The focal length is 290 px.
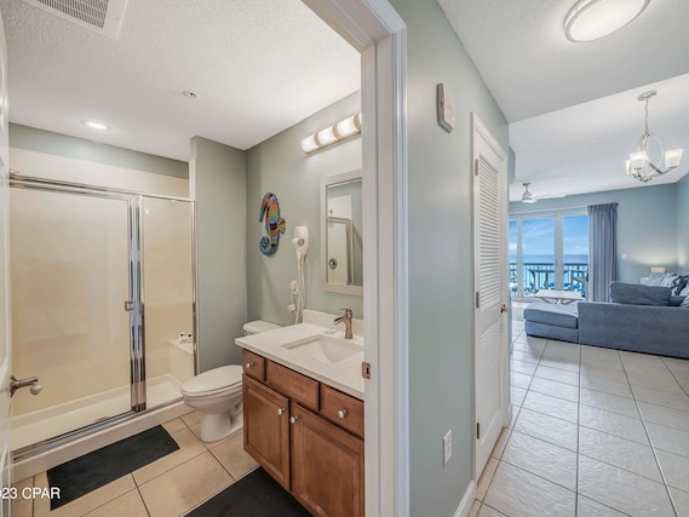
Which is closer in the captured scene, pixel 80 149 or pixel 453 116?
pixel 453 116

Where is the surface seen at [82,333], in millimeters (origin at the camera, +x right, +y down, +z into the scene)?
(-2214, 642, 2582)

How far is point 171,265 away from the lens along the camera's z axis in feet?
9.09

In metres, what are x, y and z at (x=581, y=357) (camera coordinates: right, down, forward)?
(2.89, 1.20, 3.28)

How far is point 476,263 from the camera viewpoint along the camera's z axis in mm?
1496

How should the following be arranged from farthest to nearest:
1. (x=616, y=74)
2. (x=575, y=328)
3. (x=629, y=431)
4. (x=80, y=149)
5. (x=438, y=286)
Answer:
(x=575, y=328), (x=80, y=149), (x=629, y=431), (x=616, y=74), (x=438, y=286)

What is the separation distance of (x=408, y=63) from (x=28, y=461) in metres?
3.04

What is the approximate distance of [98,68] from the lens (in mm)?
1726

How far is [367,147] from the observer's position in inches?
37.0

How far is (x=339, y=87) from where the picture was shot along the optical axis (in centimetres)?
189

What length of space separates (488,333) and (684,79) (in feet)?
7.90

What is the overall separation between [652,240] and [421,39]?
23.9 ft

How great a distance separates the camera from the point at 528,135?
10.0 ft

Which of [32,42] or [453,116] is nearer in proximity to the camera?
[453,116]

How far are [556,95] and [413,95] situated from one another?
4.51ft

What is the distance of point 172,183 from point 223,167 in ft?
2.73

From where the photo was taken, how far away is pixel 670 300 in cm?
320

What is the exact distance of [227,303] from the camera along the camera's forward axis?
111 inches

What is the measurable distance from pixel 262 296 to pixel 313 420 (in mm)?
1647

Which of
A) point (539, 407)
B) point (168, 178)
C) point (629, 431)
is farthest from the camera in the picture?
point (168, 178)

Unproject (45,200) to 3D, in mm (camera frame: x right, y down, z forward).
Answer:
(-2354, -460, 2417)

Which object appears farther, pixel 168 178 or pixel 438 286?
pixel 168 178

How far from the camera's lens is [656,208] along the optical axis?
5.26 meters
